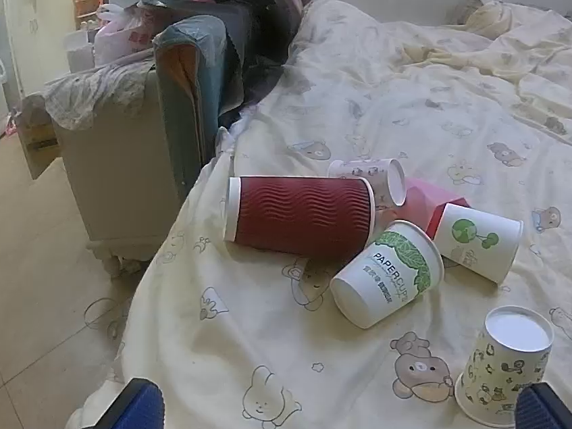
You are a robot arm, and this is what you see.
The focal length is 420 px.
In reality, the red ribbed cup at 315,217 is 71 mm wide.
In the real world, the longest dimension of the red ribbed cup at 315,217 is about 130 mm.
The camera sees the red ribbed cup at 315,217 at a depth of 365 mm.
